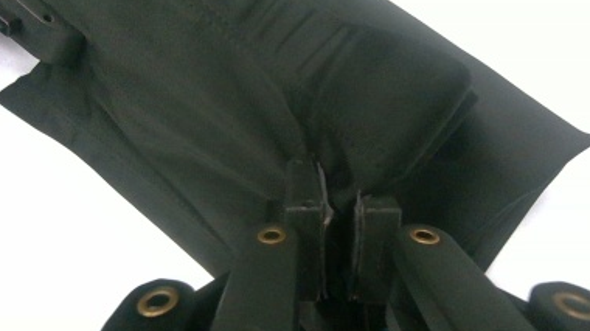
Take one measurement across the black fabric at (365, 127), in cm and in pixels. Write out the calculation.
True size ≈ 20.5 cm
Edges: (36, 127), (570, 127)
Size in the image = 570 - 36 = 534 px
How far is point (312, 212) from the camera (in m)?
0.074
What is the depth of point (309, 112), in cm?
10.0
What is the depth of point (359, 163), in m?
0.089
